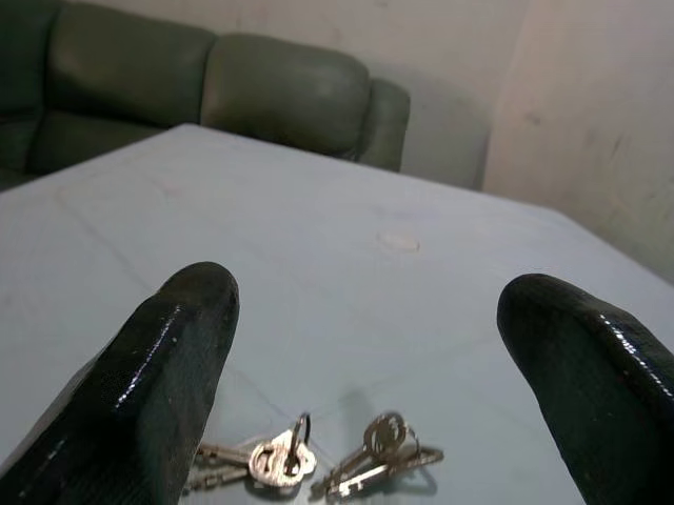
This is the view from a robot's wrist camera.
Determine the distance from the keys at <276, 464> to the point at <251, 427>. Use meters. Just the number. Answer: 0.023
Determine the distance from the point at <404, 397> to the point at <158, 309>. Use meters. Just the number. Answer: 0.202
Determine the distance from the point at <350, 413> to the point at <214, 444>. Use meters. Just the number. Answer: 0.071
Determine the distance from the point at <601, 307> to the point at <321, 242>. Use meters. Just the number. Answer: 0.372
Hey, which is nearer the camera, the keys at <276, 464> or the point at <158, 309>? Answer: point at <158, 309>
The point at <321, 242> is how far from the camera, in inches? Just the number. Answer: 17.4
